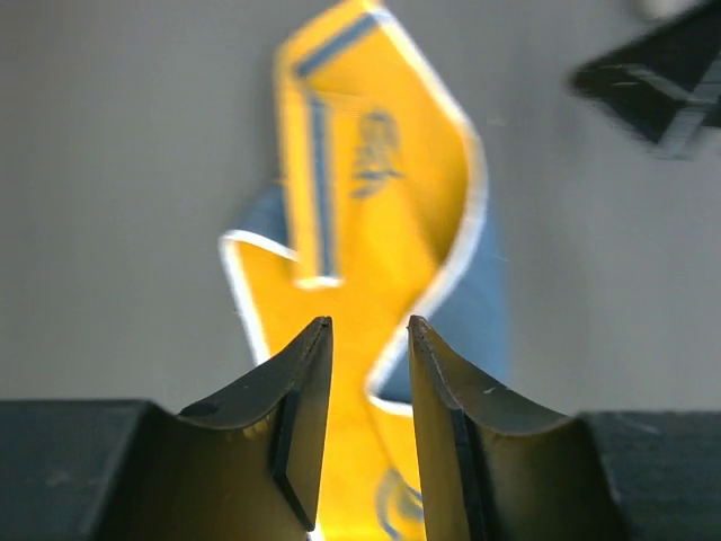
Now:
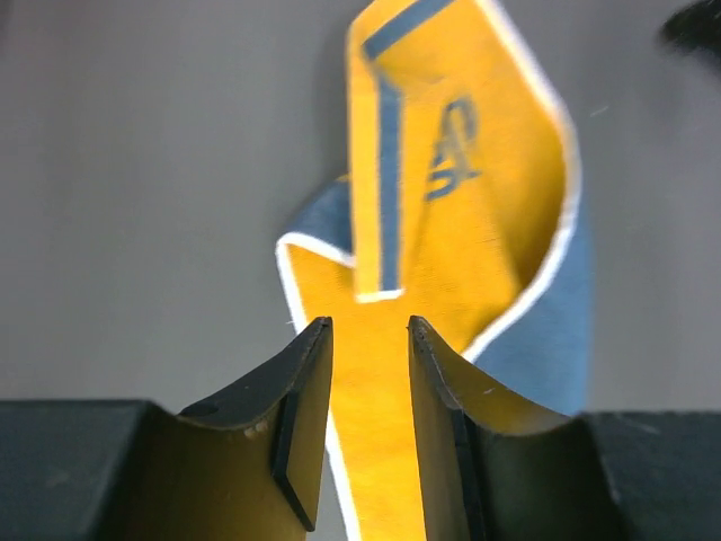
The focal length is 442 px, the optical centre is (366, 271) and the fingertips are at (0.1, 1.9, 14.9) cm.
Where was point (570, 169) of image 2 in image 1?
[473, 168]
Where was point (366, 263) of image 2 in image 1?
[308, 255]
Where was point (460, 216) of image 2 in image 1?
[385, 211]
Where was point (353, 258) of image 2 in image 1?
[294, 252]
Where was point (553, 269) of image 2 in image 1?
[469, 255]
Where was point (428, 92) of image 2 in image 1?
[350, 106]
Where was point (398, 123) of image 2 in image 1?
[327, 131]
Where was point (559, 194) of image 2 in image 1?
[463, 186]
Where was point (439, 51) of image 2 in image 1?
[359, 72]
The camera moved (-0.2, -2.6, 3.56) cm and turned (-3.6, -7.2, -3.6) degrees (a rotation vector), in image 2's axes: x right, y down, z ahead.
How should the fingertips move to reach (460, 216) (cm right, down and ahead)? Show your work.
Same point in image 1: (385, 211)
Lens distortion: small
With the camera's turn undone = (385, 211) rotated by (3.6, 7.2, 3.6) degrees = (446, 184)
Shift in y = 184 - 216 = -32 px
Pixels from centre = 184 - 271 = -87 px
Depth = (focal length * move down - pixels from centre * move ahead) / shift = (442 * (-2.6) - (-87) * 3.56) / (-32) = (-1149.2 - (-309.72)) / (-32) = -839.48 / (-32) = 26.2 cm
Right of the camera = (x - centre x) * depth / focal length = (460 - 366) * 26.2 / 442 = 5.6 cm
Down from the camera = (y - centre y) * depth / focal length = (216 - 271) * 26.2 / 442 = -3.3 cm
Offset = (right, down, depth) - fingertips = (5.6, -3.3, 26.2) - (0.1, 1.9, 14.9) = (5.5, -5.2, 11.3) cm
Between the fingers? no
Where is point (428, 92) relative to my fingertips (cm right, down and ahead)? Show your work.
Same point in image 1: (350, 106)
Lens distortion: small
With the camera's turn undone = (350, 106) rotated by (3.6, 7.2, 3.6) degrees = (418, 74)
Shift in y = 74 - 92 = -18 px
Pixels from centre = 74 - 271 = -197 px
Depth = (focal length * move down - pixels from centre * move ahead) / shift = (442 * (-2.6) - (-197) * 3.56) / (-18) = (-1149.2 - (-701.32)) / (-18) = -447.88 / (-18) = 24.9 cm
Right of the camera = (x - centre x) * depth / focal length = (428 - 366) * 24.9 / 442 = 3.5 cm
Down from the camera = (y - centre y) * depth / focal length = (92 - 271) * 24.9 / 442 = -10.1 cm
Offset = (right, down, depth) - fingertips = (3.5, -10.1, 24.9) - (0.1, 1.9, 14.9) = (3.4, -12.0, 10.0) cm
Between the fingers? no
